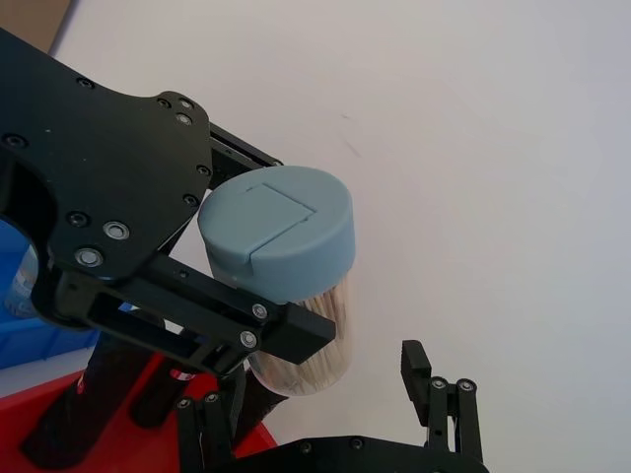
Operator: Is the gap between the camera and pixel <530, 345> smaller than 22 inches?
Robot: yes
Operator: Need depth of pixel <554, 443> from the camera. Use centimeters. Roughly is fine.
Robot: 37
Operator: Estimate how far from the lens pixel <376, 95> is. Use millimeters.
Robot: 437
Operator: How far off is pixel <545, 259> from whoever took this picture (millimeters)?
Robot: 368
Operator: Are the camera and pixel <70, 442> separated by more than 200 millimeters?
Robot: yes
